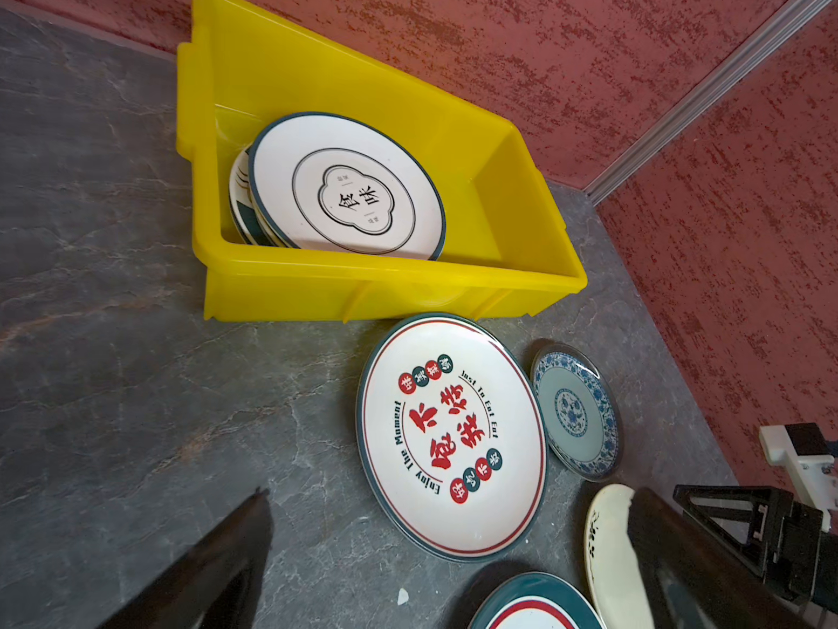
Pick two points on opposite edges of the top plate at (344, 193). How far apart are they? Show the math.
True span ≈ 17.7 cm
Opposite edges: (250, 175), (436, 191)
Span in the image = √((436 - 250)² + (191 - 175)²) = 187 px
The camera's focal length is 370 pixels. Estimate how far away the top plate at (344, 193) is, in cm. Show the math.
Distance = focal length · true span / span in the image = 370 · 17.7 / 187 = 35.0 cm
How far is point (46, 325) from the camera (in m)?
0.22
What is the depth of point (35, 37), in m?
0.30
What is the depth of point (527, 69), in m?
0.53
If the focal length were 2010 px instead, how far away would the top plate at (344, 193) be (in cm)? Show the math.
Distance = focal length · true span / span in the image = 2010 · 17.7 / 187 = 190.3 cm
